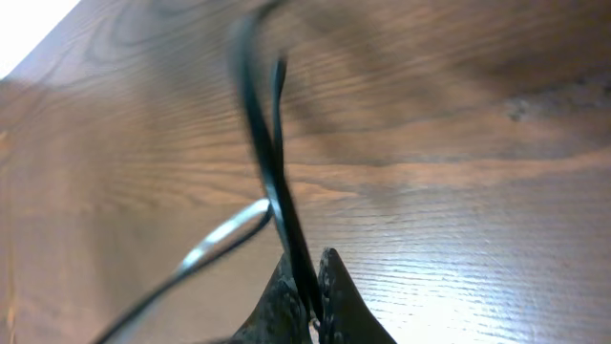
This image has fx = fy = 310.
- i need the depth for the spot at (x=200, y=238)
In cm, please. Roughly is fine.
- 34 cm
- Check the photo: how much farther is the spot at (x=499, y=101) than the spot at (x=263, y=310)? In cm, please. Roughly is fine.
- 11 cm
- How far would I have to move to get from the spot at (x=534, y=57) to the spot at (x=399, y=29) in a straight line? In cm, please. Roughly is fine.
- 8 cm
- What is the direct line distance between the spot at (x=32, y=148) and the spot at (x=530, y=319)? In cm, please. Roughly is fine.
- 87 cm
- Find the distance between the spot at (x=32, y=148) and the camera. In cm, please. Roughly is fine.
- 66 cm
